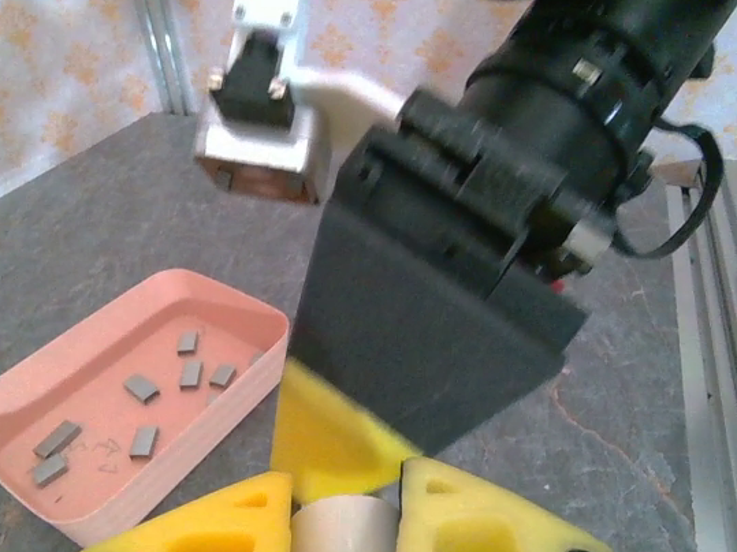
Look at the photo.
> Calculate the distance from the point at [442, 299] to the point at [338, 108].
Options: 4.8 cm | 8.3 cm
8.3 cm
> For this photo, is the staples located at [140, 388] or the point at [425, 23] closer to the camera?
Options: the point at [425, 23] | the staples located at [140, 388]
the staples located at [140, 388]
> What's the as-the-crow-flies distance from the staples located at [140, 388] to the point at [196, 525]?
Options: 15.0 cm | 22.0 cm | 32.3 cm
32.3 cm
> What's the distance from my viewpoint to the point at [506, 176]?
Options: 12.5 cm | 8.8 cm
12.5 cm
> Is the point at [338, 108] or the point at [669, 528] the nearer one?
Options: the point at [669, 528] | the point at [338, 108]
the point at [338, 108]
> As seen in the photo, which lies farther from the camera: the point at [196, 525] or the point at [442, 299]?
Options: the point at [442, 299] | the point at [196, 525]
the point at [442, 299]
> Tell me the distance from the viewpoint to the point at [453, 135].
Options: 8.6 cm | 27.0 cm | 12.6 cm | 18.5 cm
12.6 cm
